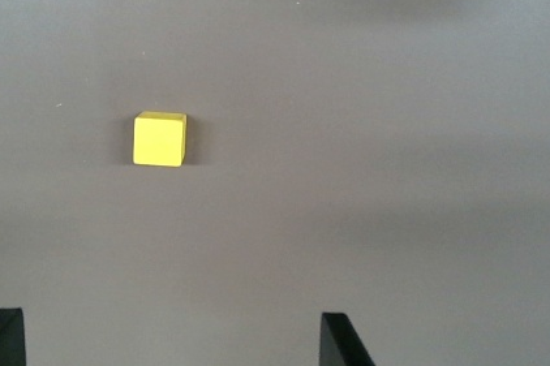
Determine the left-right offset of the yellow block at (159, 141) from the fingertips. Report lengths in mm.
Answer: left by 38 mm
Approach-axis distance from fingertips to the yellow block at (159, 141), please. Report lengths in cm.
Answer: 35.8 cm
